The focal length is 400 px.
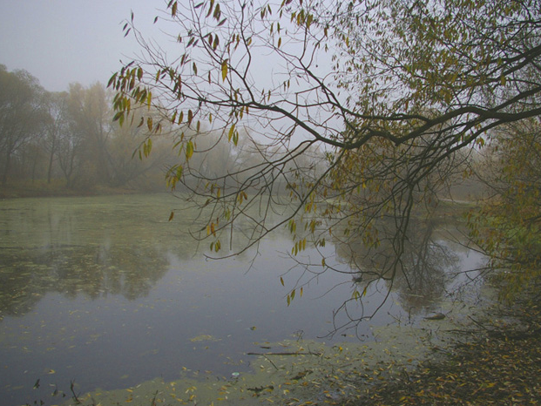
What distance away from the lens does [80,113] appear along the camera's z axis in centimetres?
3033

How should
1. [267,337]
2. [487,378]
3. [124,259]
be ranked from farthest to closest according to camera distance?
[124,259], [267,337], [487,378]

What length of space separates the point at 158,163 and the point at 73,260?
26.3m

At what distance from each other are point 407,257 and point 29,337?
850 cm

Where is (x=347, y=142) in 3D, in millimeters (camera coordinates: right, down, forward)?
(580, -457, 2994)

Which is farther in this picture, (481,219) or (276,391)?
(481,219)

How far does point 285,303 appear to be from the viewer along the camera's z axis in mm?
6441

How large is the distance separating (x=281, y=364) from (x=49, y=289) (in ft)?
14.8

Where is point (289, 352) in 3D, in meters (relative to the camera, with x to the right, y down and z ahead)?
(0.22, 1.73, 4.60)

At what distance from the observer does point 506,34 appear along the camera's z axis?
4.66 meters

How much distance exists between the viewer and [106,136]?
3219 centimetres

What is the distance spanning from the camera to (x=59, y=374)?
4.07m

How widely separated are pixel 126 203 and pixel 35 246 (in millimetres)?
13594

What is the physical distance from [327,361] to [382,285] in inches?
163

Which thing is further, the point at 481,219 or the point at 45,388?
the point at 481,219

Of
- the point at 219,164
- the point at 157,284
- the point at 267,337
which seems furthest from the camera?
the point at 219,164

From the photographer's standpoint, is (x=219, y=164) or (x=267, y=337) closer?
(x=267, y=337)

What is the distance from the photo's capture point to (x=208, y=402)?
3559 millimetres

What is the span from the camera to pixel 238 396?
366 cm

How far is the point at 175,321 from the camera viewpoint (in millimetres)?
5569

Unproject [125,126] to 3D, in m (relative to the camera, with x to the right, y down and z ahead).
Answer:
(-11.95, -6.31, 33.41)

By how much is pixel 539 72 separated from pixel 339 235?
7.68m

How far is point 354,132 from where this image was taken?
330 cm
